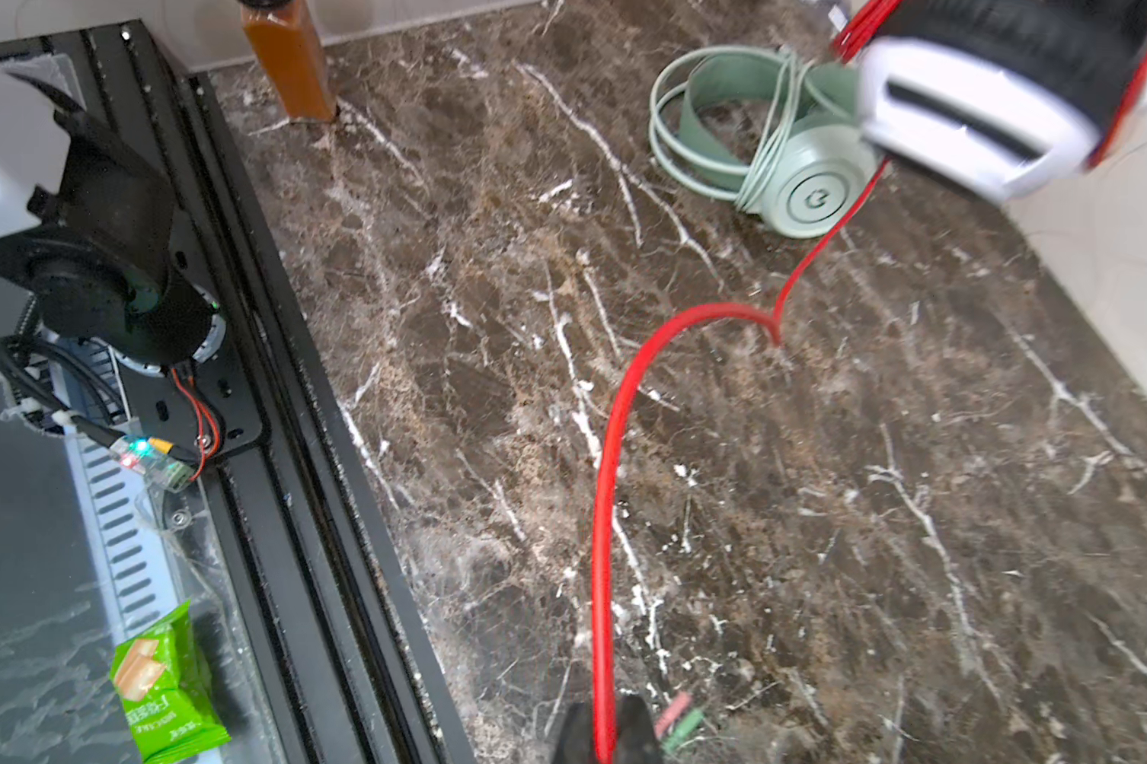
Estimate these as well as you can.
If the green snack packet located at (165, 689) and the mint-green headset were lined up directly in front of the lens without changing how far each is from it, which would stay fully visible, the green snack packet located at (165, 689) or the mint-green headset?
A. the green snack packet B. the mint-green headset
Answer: A. the green snack packet
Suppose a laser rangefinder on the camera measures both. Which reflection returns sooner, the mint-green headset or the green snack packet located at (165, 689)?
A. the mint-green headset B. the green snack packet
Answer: B. the green snack packet
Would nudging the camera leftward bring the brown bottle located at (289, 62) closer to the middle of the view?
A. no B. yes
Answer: B. yes
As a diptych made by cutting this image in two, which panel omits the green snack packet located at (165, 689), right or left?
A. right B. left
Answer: A. right
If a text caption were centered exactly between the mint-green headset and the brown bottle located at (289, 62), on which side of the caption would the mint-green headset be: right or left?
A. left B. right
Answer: B. right
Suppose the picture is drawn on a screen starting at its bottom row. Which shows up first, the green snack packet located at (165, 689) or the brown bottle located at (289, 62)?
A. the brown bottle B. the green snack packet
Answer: B. the green snack packet
